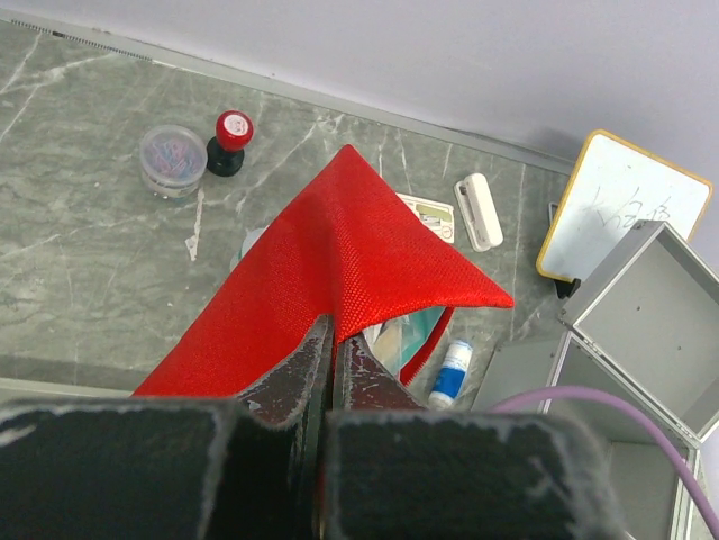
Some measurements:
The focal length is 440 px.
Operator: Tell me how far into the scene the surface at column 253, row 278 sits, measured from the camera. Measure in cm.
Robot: 19.6
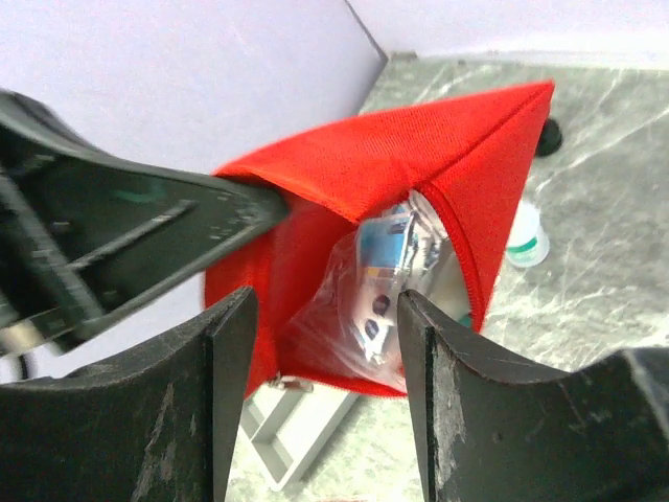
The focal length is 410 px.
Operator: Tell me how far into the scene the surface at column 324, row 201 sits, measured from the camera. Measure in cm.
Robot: 12.8
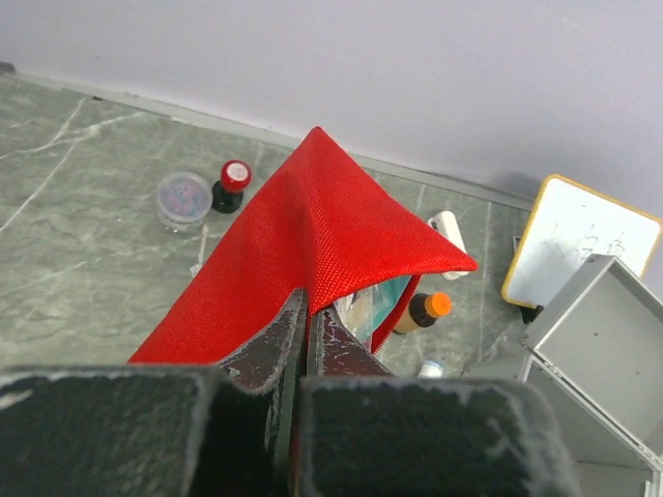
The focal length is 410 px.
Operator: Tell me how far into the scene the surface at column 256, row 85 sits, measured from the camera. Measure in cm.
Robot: 52.6
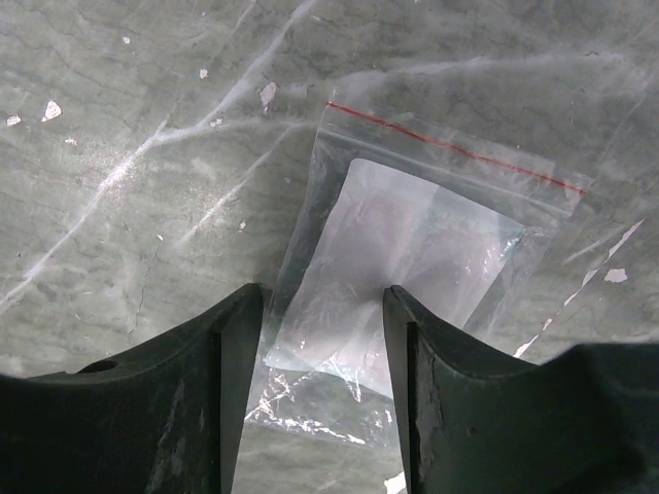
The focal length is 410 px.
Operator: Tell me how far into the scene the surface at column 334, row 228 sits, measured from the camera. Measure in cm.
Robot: 14.3
